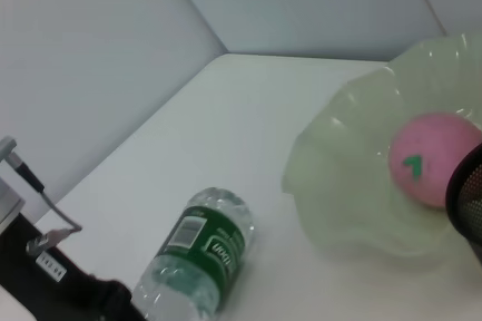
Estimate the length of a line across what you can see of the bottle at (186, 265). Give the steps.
True size ≈ 5.9 cm
Opposite edges: (161, 249), (228, 291)
Size in the image = √((228 - 161)² + (291 - 249)²) = 79 px
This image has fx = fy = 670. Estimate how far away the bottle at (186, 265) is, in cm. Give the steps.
Depth = focal length × true size / size in the image = 670 × 5.9 / 79 = 50.0 cm
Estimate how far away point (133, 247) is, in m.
0.681
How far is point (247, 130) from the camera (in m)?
0.740
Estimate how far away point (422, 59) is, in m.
0.555
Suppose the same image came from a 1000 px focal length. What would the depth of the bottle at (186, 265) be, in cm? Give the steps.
Depth = focal length × true size / size in the image = 1000 × 5.9 / 79 = 74.7 cm
